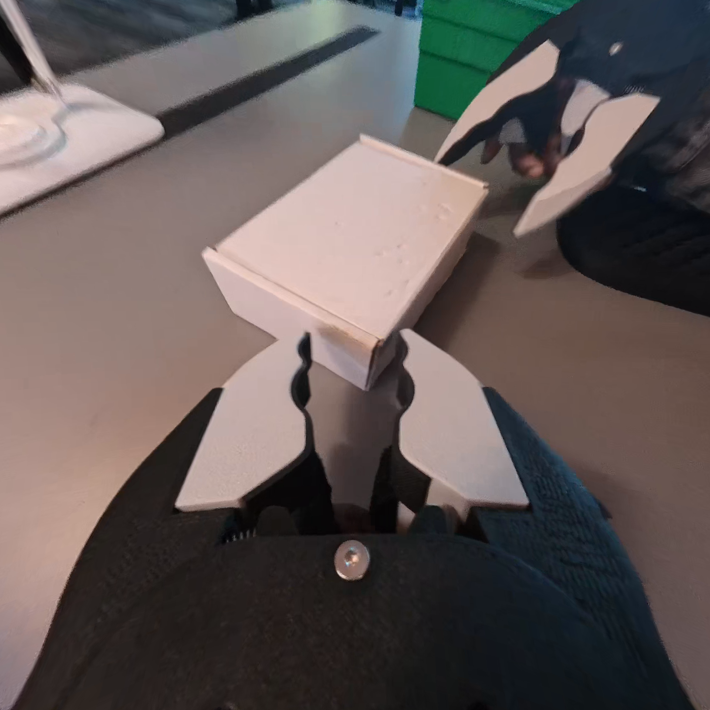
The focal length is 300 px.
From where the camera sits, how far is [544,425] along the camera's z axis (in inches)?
6.94

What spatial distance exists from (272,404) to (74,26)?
3905 mm

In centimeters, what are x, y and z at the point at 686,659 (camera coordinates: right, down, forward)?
(14.0, 12.9, 12.6)

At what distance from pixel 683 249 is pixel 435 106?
0.30 metres

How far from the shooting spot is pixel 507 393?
0.608ft

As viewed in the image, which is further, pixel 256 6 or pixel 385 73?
pixel 256 6

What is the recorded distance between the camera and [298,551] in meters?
0.05

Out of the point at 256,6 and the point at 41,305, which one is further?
the point at 256,6

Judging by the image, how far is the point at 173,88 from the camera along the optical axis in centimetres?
35.7

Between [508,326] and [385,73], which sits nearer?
[508,326]

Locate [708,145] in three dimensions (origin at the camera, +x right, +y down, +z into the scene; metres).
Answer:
(0.252, -0.150, 0.212)

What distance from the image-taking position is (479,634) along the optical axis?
4.2 centimetres

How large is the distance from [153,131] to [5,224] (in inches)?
6.22

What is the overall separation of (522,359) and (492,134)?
0.17 m

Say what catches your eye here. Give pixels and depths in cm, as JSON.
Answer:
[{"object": "green bin", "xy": [461, 57], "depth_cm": 31.2}, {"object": "shut white mailer box", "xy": [345, 238], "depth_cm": 16.8}, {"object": "grey-brown table", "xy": [115, 326], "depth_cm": 19.1}]

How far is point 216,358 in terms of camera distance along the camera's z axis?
0.18 m

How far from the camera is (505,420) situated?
0.265ft

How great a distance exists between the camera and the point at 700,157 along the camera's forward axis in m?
0.22
